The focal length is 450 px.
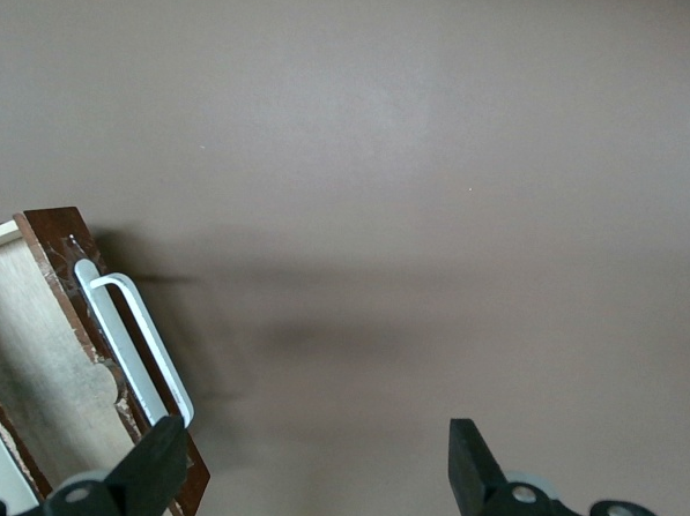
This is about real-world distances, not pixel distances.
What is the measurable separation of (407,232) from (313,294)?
5.71 inches

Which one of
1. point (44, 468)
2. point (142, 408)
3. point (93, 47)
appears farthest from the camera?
point (93, 47)

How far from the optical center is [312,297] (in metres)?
0.59

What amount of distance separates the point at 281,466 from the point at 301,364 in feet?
0.54

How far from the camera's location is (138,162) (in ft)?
1.79

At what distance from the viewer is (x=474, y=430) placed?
0.14 m

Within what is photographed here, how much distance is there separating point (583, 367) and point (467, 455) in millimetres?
578

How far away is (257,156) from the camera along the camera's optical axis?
0.55 m

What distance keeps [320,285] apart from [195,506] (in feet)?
0.92

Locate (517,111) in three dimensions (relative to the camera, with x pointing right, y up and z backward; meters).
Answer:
(0.207, 0.177, -0.536)

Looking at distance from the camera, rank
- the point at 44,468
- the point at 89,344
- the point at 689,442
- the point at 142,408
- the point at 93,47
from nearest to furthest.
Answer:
the point at 89,344 < the point at 142,408 < the point at 44,468 < the point at 93,47 < the point at 689,442

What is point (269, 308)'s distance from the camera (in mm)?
589

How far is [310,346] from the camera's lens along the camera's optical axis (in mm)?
602

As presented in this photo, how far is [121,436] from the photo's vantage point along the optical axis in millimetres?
470

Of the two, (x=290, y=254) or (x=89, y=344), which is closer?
(x=89, y=344)

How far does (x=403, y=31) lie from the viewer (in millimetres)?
516

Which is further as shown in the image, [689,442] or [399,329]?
[689,442]

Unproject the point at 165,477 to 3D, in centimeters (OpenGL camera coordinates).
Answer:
(-5.3, -6.5, -13.2)

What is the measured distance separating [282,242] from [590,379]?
1.515 ft

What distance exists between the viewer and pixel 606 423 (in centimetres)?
63.2

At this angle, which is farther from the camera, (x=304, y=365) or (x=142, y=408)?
(x=304, y=365)

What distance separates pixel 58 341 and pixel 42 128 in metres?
0.27

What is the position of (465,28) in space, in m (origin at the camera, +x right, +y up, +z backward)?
(0.139, 0.266, -0.515)
